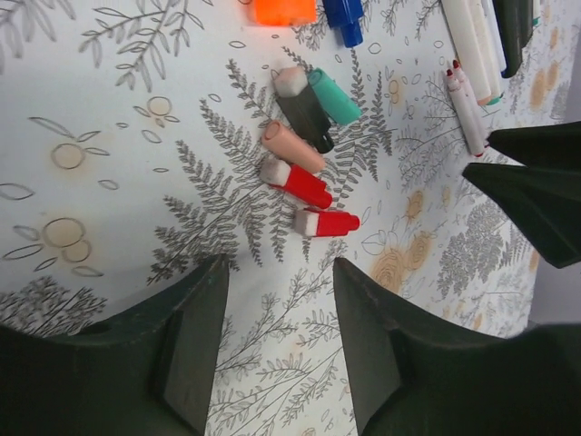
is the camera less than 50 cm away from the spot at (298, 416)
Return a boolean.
True

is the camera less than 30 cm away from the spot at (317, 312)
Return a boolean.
True

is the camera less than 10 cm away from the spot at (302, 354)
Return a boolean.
False

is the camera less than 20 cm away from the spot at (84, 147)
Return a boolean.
True

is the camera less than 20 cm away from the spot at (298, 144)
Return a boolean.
True

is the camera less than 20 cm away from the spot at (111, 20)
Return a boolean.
True

